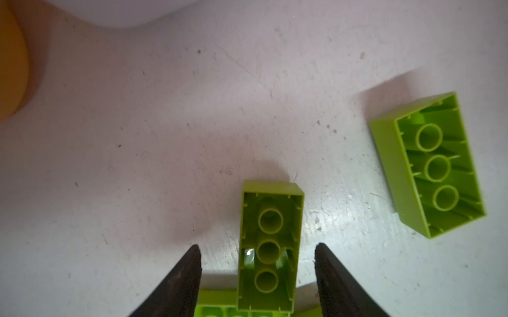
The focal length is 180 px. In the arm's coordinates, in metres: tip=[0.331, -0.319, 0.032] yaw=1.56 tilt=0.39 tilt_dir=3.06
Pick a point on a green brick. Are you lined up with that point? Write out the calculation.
Green brick: pixel (216, 302)
Going straight down, the gripper lands at: (253, 256)
Offset right in the image ≈ -0.023 m
Offset up in the image ≈ -0.033 m
Image right, in the arm's axes = (cos(yaw), sin(yaw)) = (cos(1.56), sin(1.56)) = (0.011, 1.000)
Image up, in the arm's axes = (-sin(yaw), cos(yaw)) = (-1.000, 0.011)
Move = offset right * image right + offset up * image up = -0.023 * (0.011, 1.000) + (-0.033) * (-1.000, 0.011) = (0.033, -0.023) m
Target = tip + move = (0.331, -0.319) + (0.033, -0.023) = (0.364, -0.342) m
Distance to move = sqrt(0.033^2 + (-0.023)^2) = 0.040 m
Lined up (within 0.02 m)? 0.040 >= 0.02, so no
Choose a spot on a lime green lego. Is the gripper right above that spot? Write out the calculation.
Lime green lego: pixel (418, 133)
Going straight down, the gripper lands at: (253, 256)
Offset right in the image ≈ 0.083 m
Offset up in the image ≈ 0.061 m
Image right, in the arm's axes = (cos(yaw), sin(yaw)) = (cos(1.56), sin(1.56)) = (0.011, 1.000)
Image up, in the arm's axes = (-sin(yaw), cos(yaw)) = (-1.000, 0.011)
Move = offset right * image right + offset up * image up = 0.083 * (0.011, 1.000) + 0.061 * (-1.000, 0.011) = (-0.060, 0.084) m
Target = tip + move = (0.331, -0.319) + (-0.060, 0.084) = (0.271, -0.235) m
Distance to move = sqrt((-0.060)^2 + 0.084^2) = 0.103 m
Lined up (within 0.02 m)? 0.103 >= 0.02, so no
